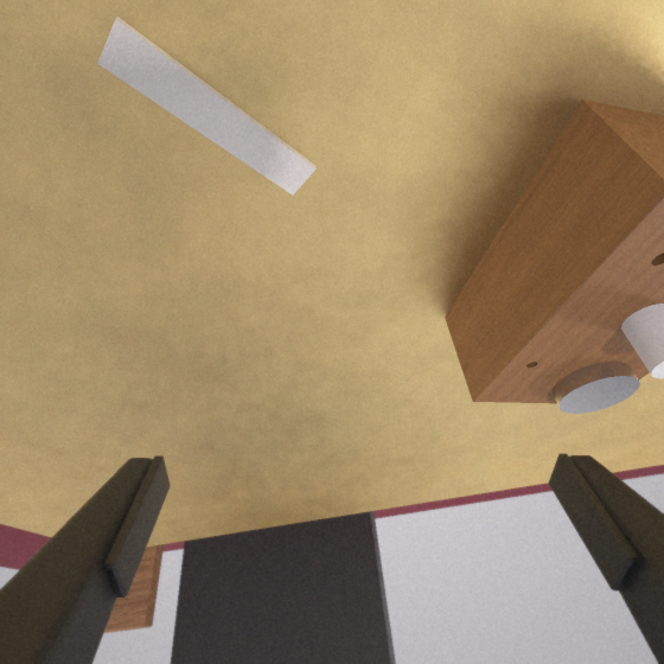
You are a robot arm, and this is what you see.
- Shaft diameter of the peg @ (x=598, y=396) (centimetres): 4.2
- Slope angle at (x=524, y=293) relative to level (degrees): 90
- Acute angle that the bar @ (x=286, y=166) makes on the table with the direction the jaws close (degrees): 40
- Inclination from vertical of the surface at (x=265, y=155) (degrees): 90
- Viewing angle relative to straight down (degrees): 52
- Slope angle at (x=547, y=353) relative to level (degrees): 0
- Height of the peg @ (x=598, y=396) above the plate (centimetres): 0.9
